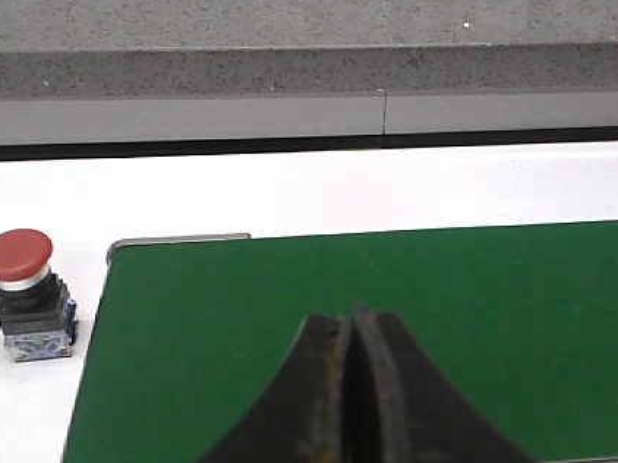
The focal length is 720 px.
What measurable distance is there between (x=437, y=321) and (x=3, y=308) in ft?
0.78

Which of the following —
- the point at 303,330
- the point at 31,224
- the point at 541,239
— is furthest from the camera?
the point at 31,224

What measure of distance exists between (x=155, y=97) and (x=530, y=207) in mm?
298

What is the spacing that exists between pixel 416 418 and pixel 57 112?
54.2 cm

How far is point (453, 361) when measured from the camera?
341 millimetres

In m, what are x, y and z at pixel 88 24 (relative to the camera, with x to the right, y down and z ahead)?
(-0.169, -0.160, 0.559)

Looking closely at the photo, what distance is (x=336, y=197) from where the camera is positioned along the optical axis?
1.793ft

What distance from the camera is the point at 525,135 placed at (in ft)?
1.95

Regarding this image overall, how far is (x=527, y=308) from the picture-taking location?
1.190ft

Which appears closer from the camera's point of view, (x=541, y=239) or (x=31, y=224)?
(x=541, y=239)

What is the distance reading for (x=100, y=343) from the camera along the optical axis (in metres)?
0.36

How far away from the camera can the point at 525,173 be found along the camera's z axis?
1.843ft

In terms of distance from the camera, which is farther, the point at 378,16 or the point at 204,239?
the point at 378,16

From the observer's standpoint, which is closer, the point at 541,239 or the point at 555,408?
the point at 555,408

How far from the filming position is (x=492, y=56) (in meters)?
0.53

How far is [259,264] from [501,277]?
0.426 ft

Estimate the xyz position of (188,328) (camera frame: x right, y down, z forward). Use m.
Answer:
(-0.059, 0.048, 0.361)

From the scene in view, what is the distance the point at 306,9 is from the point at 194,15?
0.295 ft

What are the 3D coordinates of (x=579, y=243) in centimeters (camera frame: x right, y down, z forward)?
(15.1, 0.7, 39.7)

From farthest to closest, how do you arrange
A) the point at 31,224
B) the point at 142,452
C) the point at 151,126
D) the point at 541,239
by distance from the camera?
the point at 151,126, the point at 31,224, the point at 541,239, the point at 142,452

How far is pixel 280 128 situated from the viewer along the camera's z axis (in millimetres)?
586

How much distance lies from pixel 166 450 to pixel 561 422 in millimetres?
170

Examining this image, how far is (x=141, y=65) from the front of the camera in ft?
1.76
